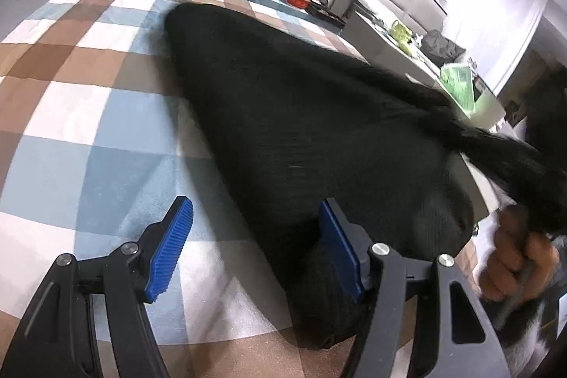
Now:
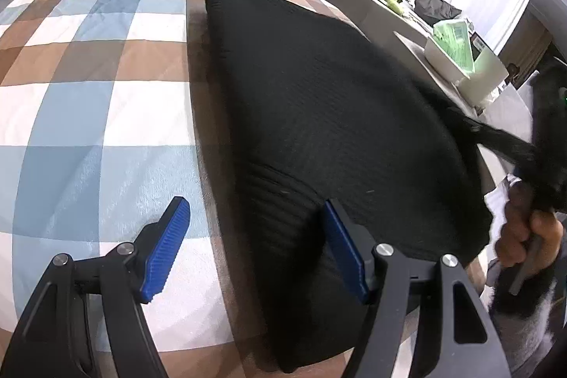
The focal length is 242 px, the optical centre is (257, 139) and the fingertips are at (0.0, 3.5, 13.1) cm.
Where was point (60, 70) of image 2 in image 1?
[121, 78]
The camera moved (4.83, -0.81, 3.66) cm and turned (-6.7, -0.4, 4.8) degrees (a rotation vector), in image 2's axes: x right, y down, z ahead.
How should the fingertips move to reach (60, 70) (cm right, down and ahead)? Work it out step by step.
In image 1: (121, 78)
Lens distortion: too large to triangulate
Depth ≈ 16.8 cm
Right of the camera ≈ -19.1 cm
Down from the camera ≈ -6.6 cm
Offset = (right, down, depth) - fingertips = (-19.1, -6.6, 16.8) - (0.0, 3.5, 13.1) = (-19.1, -10.1, 3.7) cm
Would closing now pinch that exact spot? no
